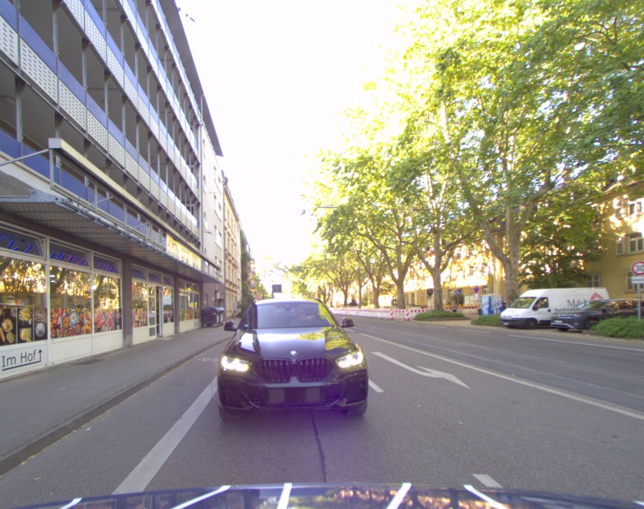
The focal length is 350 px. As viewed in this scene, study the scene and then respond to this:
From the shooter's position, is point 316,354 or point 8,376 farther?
point 8,376

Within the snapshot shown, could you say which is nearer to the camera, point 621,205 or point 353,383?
point 353,383

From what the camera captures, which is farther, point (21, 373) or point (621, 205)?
point (621, 205)

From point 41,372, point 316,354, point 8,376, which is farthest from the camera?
point 41,372

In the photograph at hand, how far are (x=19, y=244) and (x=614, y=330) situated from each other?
21.4 meters

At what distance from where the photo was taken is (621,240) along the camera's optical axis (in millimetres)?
31208

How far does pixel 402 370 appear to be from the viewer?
858cm

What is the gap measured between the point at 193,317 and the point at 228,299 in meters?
17.3

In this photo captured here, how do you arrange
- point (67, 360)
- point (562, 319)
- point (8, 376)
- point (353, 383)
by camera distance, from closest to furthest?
point (353, 383) < point (8, 376) < point (67, 360) < point (562, 319)

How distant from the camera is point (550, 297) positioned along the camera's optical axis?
70.1 ft

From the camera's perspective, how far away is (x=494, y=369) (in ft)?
28.1

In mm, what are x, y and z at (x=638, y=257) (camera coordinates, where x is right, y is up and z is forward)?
(23920, -551, 29739)

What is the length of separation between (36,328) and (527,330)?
23.7 meters

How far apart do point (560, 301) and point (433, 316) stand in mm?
13443

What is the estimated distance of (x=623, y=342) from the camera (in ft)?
49.6

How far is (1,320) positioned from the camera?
19.4ft

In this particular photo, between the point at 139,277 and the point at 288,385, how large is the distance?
1159cm

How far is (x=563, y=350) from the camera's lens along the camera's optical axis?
12.0m

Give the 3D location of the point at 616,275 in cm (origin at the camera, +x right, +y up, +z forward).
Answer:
(2370, -202, 3124)

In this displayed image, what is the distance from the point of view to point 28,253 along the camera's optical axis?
25.7ft

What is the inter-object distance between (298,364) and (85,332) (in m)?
7.79

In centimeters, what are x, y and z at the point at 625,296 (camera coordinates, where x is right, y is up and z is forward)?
(2385, -360, 3030)

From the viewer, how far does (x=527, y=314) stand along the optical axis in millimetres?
21088
